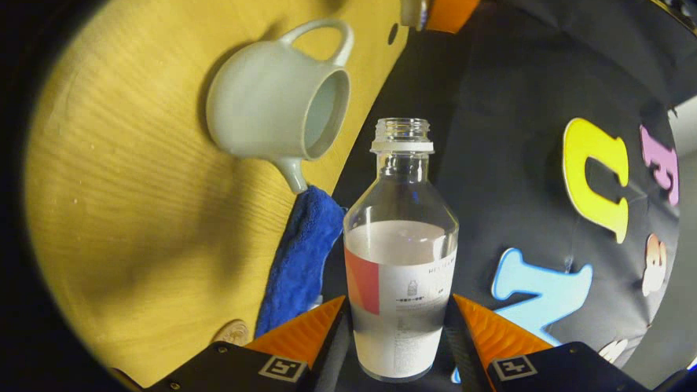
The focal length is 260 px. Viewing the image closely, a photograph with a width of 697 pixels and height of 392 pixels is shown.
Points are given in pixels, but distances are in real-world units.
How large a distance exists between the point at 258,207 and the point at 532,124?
58.2 centimetres

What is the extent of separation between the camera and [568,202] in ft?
1.285

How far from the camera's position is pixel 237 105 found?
10.5 centimetres

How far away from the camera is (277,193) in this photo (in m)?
0.255

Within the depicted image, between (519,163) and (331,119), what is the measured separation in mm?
455

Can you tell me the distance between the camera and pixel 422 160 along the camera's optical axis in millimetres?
111

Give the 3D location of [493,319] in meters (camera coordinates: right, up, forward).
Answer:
(0.068, -0.071, 0.094)

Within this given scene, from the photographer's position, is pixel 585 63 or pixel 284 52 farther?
pixel 585 63

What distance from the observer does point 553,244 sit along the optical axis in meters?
0.383

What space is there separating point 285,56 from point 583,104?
0.675m

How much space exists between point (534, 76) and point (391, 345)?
2.078 ft

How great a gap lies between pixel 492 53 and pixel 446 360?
2.491 ft

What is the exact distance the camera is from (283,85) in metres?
0.102

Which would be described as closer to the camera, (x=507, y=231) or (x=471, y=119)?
(x=507, y=231)

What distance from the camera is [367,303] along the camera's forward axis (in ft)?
0.369

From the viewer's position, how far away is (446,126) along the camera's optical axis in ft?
1.553

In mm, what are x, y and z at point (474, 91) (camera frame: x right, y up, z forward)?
(273, 271, 466)

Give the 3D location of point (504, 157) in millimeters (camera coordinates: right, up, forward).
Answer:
(316, 91, 436)

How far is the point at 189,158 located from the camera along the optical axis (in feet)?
0.401

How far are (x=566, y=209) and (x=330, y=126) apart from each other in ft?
1.785

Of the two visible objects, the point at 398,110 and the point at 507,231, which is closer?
the point at 507,231
